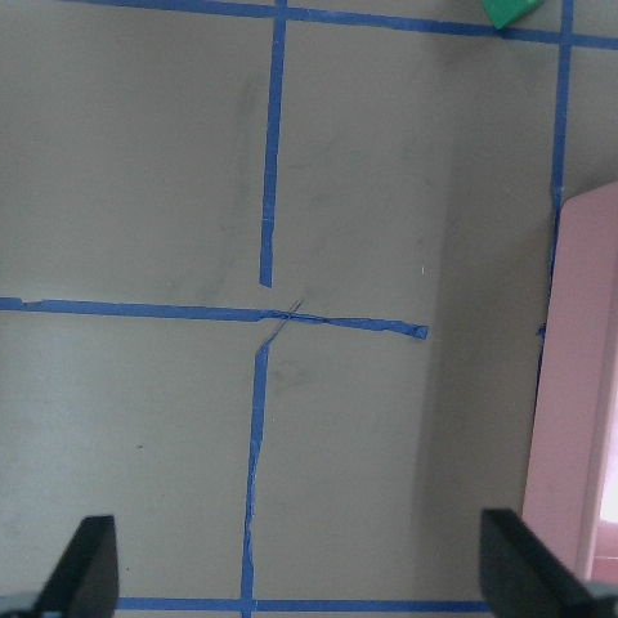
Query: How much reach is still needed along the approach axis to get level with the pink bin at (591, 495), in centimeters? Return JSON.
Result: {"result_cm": 24.4}
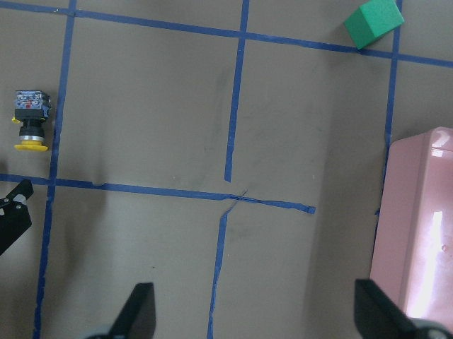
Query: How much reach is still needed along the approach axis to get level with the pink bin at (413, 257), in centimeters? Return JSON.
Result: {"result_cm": 23.8}
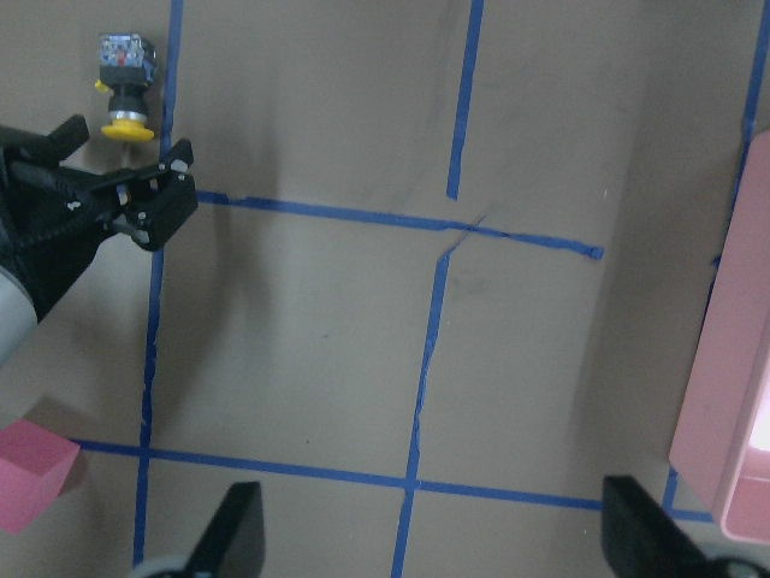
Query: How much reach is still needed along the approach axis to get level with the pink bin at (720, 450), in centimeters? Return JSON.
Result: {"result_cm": 26.0}
